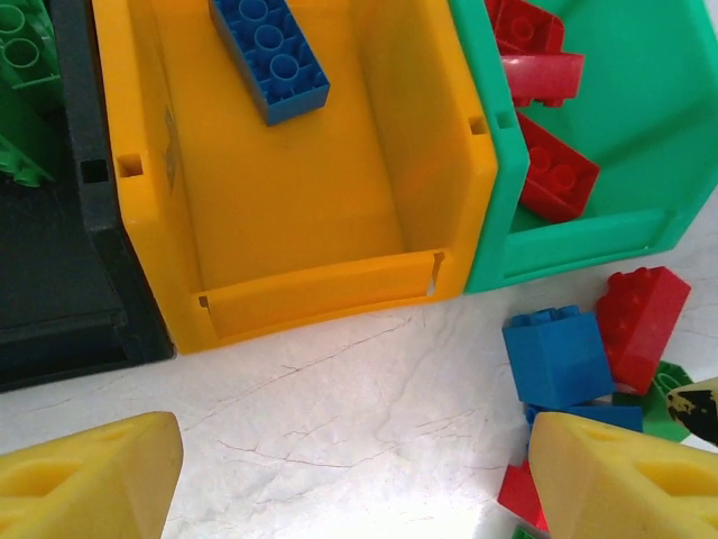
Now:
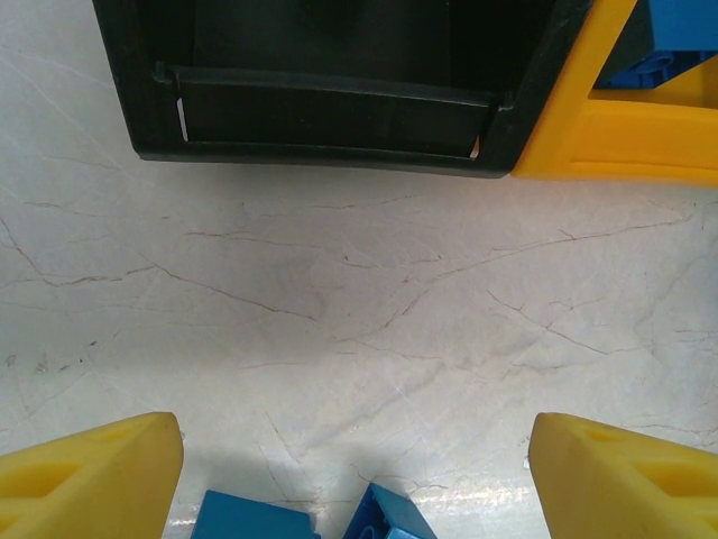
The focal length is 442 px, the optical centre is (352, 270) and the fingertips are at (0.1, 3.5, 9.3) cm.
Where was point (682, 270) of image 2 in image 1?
[412, 368]
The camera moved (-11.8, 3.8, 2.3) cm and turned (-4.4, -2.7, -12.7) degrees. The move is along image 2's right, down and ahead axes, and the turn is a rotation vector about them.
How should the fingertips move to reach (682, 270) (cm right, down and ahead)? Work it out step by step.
Match in image 1: (412, 368)
Lens distortion: small
Corrected for the turn = (412, 368) rotated by (4.4, 2.7, 12.7) degrees = (413, 347)
Parallax in x = 413 − 682 = -269 px
Pixels from centre = 413 − 352 = 61 px
Depth = (focal length × move right − pixels from centre × move ahead) / parallax = (442 × (-11.8) − 61 × 2.3) / (-269) = (-5215.6 − 140.3) / (-269) = -5355.9 / (-269) = 19.9 cm
Right of the camera ≈ 15.1 cm
Down from the camera ≈ 0.0 cm
From the fingertips = (right, down, depth) − fingertips = (15.1, 0.0, 19.9) − (0.1, 3.5, 9.3) = (15.0, -3.5, 10.6) cm
Between the fingers? no
